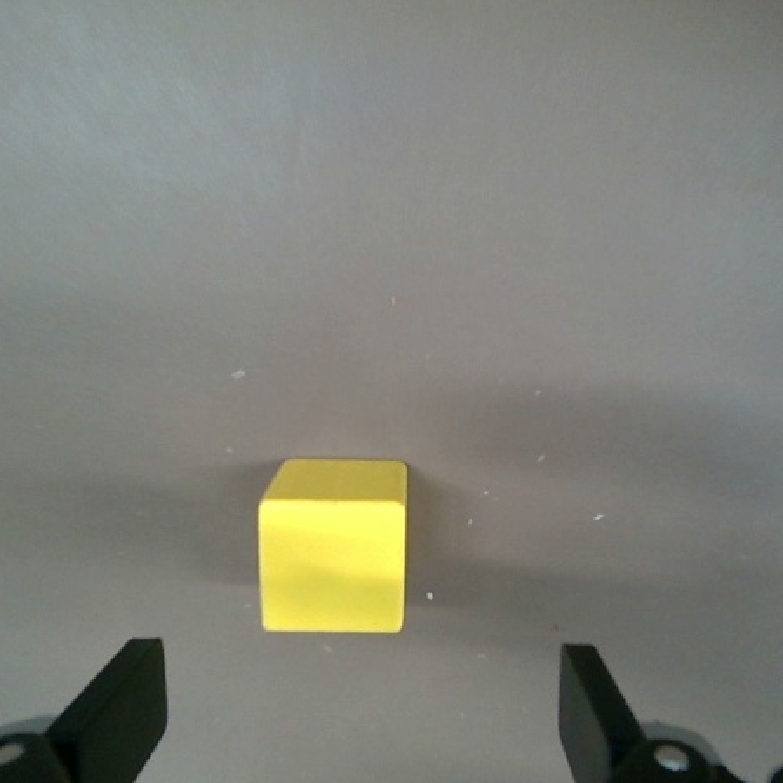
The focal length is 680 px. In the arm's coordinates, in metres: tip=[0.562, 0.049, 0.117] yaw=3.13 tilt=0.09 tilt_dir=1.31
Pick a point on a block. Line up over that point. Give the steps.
Block: at (336, 547)
Going straight down, the gripper lands at: (384, 544)
Error right in the image ≈ -0.017 m
Error up in the image ≈ 0.000 m
Image right, in the arm's axes = (cos(yaw), sin(yaw)) = (cos(3.13), sin(3.13)) = (-1.000, 0.012)
Image up, in the arm's axes = (-sin(yaw), cos(yaw)) = (-0.012, -1.000)
Move = error right × image right + error up × image up = -0.017 × (-1.000, 0.012) + 0.000 × (-0.012, -1.000) = (0.017, 0.000) m
New position = tip + move = (0.562, 0.049) + (0.017, 0.000) = (0.579, 0.049) m
Length of the move = √(0.017² + 0.000²) = 0.017 m
Lined up already (within 0.02 m)? 0.017 < 0.02, so yes
